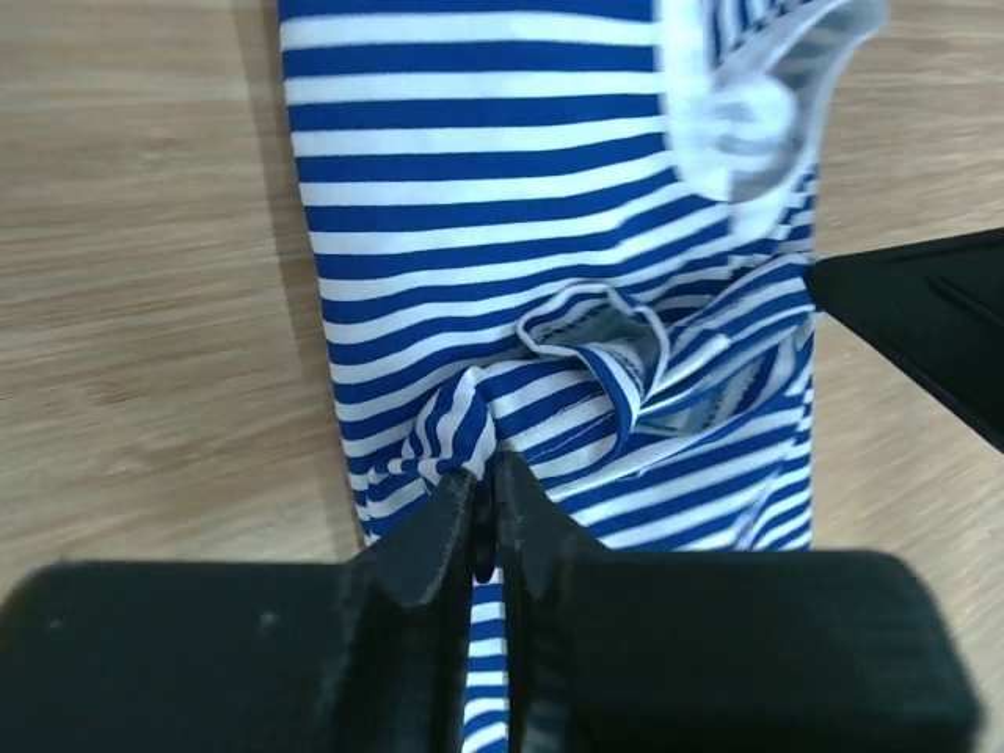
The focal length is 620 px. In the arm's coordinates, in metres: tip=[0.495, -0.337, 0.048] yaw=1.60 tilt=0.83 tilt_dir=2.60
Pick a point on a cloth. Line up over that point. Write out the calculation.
Cloth: at (559, 192)
Spot straight below the gripper: (489, 455)
Offset right in the picture: about 0.021 m
Offset up in the picture: about 0.062 m
Picture right, in the arm's axes = (cos(yaw), sin(yaw)) = (cos(1.60), sin(1.60)) = (-0.029, 1.000)
Picture up, in the arm's axes = (-sin(yaw), cos(yaw)) = (-1.000, -0.029)
Move = offset right * picture right + offset up * picture up = 0.021 * (-0.029, 1.000) + 0.062 * (-1.000, -0.029) = (-0.063, 0.019) m
New position = tip + move = (0.495, -0.337) + (-0.063, 0.019) = (0.432, -0.318) m
Distance to move = sqrt((-0.063)^2 + 0.019^2) = 0.066 m
Lined up already (within 0.02 m)? 0.066 >= 0.02, so no
